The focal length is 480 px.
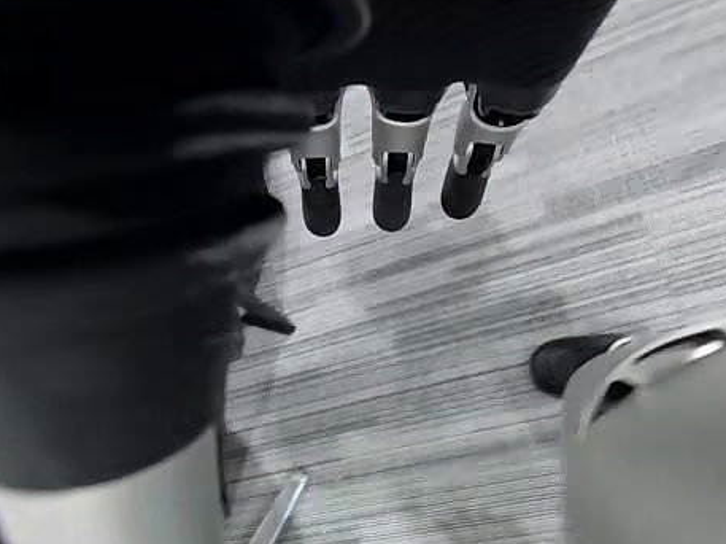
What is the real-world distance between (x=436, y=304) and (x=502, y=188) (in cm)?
15.9

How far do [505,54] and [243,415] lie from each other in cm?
66.9

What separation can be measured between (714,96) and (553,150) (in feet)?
0.544

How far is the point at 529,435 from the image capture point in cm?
53.9

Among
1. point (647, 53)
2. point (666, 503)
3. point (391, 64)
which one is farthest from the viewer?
point (647, 53)

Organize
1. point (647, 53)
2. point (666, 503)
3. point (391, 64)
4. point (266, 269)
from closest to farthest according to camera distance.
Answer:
1. point (391, 64)
2. point (666, 503)
3. point (647, 53)
4. point (266, 269)

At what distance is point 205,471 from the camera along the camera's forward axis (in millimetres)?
73

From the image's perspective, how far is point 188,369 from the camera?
0.208ft

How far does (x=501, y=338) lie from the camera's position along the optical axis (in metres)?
0.556

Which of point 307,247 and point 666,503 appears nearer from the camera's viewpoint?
point 666,503

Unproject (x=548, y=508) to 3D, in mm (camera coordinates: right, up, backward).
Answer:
(199, -253, -528)

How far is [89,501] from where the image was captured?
63 millimetres

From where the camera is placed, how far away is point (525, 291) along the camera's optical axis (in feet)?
1.800

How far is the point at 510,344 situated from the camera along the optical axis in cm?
55.2

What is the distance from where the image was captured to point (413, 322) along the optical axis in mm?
593

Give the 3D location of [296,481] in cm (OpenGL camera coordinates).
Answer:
(-8.5, -26.6, -62.6)

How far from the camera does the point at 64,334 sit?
0.174ft

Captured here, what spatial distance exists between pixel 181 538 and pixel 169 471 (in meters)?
0.012

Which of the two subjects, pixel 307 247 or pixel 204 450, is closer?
pixel 204 450

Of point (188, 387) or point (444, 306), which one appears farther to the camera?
point (444, 306)

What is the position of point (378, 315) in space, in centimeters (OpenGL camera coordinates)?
(2.0, -5.5, -60.9)

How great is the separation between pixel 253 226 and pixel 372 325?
557mm
